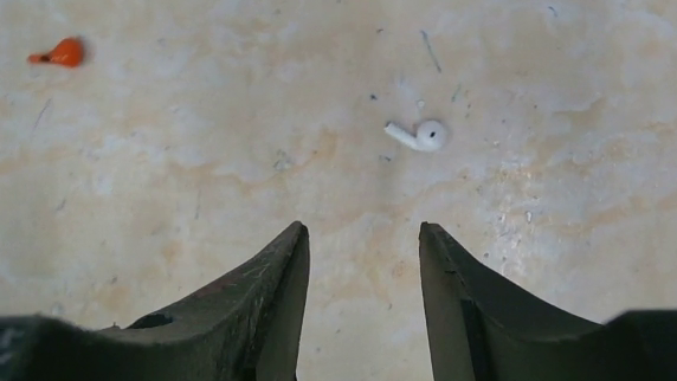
From the tips of the fingers, how far forward along the approach axis is the white earbud (centimetres)? Reply in plain English. 9.3 cm or so.
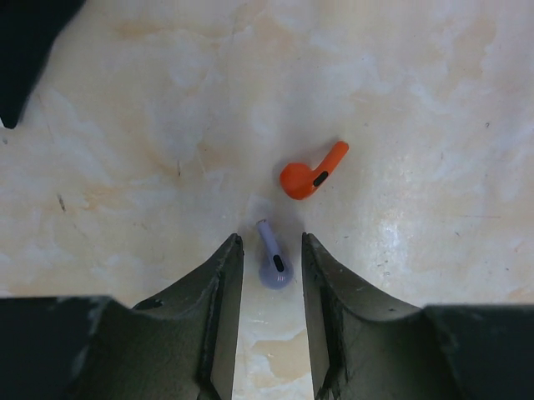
From the tips of the fingers, how far forward along the approach axis is the black cloth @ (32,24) (centimetres)? Reply in plain English. 4.7 cm or so.
